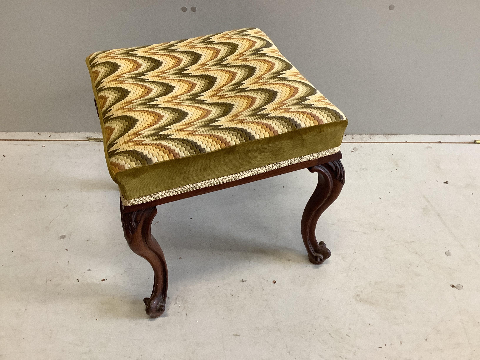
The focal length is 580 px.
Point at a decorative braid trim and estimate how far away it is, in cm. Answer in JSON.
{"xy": [225, 179], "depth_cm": 124.0}
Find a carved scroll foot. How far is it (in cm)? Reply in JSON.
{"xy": [149, 253], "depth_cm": 128.3}
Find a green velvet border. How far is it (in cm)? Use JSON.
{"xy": [221, 158], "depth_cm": 119.5}
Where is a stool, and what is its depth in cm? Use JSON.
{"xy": [211, 131], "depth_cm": 119.7}
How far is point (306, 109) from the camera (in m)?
1.23
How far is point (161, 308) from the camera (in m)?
1.36
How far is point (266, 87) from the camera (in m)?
1.30
